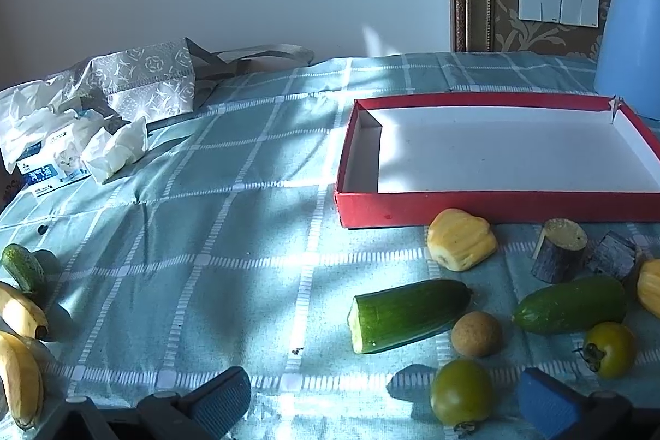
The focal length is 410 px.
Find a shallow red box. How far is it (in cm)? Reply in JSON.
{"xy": [501, 157], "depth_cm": 37.2}
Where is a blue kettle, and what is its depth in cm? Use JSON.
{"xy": [647, 59], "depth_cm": 41.0}
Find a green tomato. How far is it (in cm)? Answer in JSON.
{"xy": [462, 391], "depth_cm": 19.2}
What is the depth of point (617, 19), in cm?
41.4
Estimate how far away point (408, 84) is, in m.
0.530
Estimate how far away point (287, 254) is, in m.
0.306
